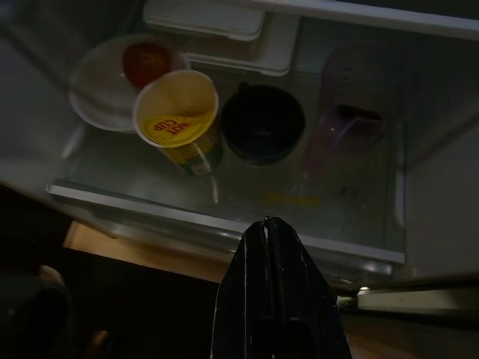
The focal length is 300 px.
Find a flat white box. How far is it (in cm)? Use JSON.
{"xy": [224, 31], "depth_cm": 35.5}
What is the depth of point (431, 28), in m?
0.18
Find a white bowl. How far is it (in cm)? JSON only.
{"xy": [101, 93], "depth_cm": 38.1}
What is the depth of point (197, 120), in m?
0.31
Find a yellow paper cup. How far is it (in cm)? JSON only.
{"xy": [180, 123], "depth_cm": 31.2}
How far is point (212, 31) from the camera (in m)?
0.35
